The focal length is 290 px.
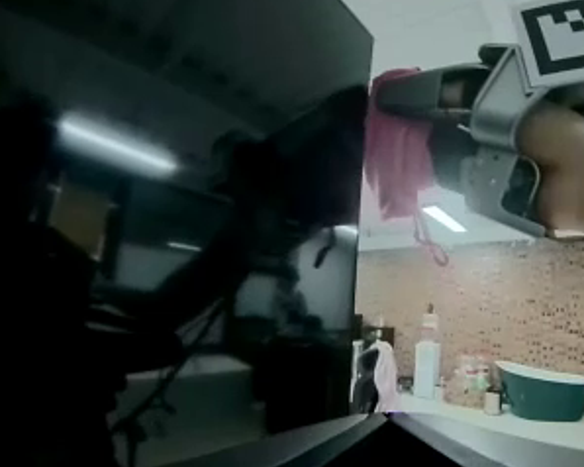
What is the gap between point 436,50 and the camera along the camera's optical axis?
1480 mm

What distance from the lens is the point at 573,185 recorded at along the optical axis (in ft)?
0.41

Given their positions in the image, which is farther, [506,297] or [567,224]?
[506,297]

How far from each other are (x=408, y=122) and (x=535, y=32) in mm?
119

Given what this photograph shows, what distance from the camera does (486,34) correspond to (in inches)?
48.93

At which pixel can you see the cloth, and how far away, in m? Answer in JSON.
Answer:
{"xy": [394, 154], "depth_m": 0.238}

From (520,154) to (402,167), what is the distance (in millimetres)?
100

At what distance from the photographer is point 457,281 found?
3.96m

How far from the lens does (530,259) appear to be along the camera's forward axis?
321.3 cm

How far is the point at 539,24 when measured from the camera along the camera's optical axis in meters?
0.12

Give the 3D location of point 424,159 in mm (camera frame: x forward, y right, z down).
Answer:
(227, 107, -64)

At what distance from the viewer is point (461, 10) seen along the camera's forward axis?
117.3 cm

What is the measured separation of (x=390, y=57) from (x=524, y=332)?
3.78 meters

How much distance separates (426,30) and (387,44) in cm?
24.7

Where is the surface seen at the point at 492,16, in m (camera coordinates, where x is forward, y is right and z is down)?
(1.126, 0.957, -1.178)

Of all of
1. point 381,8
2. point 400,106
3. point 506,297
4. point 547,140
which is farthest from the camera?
point 506,297

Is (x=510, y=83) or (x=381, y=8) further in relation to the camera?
(x=381, y=8)

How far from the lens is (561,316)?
270.7 centimetres
